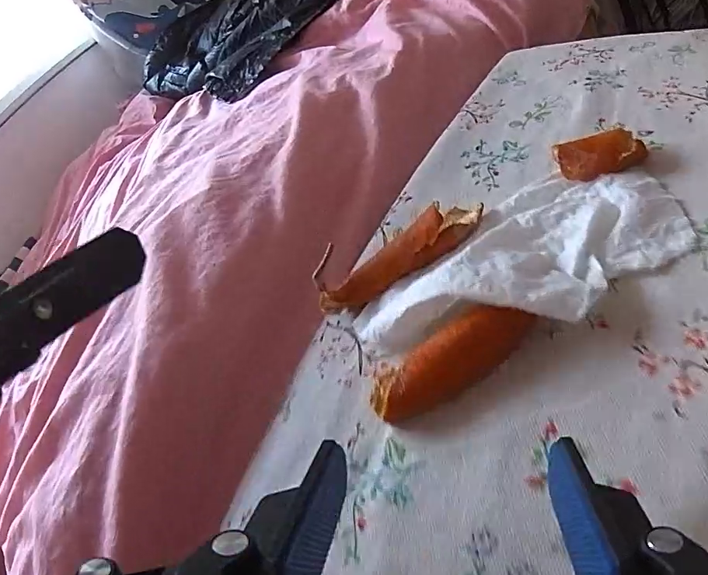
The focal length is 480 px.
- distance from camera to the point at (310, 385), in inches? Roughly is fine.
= 9
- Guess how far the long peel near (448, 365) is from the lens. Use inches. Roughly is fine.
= 7
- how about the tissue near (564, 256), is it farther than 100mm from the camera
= yes
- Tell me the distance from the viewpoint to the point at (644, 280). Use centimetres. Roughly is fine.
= 16
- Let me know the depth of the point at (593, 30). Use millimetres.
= 572
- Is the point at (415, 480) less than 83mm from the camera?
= no
